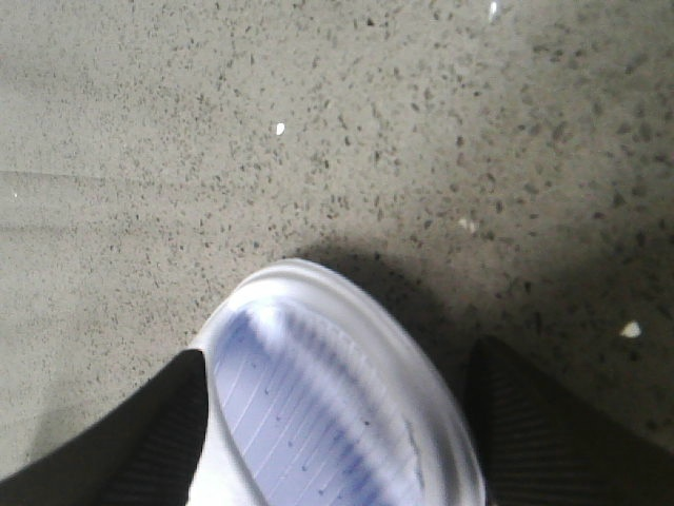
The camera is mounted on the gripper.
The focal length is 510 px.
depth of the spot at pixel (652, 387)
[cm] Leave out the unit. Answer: 10.4
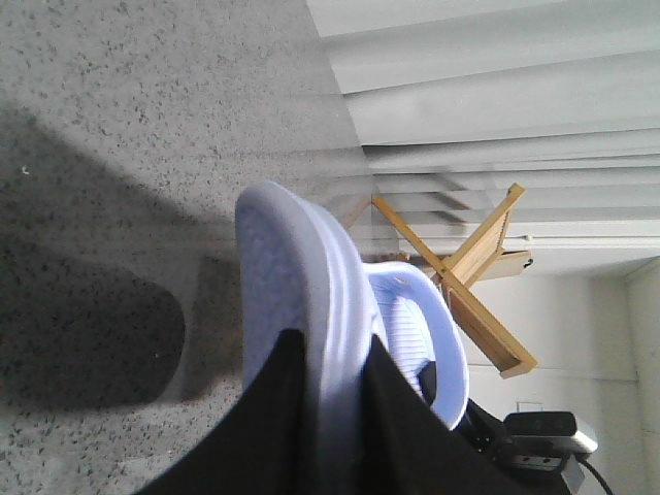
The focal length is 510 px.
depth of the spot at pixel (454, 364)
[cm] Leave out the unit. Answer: 28.6
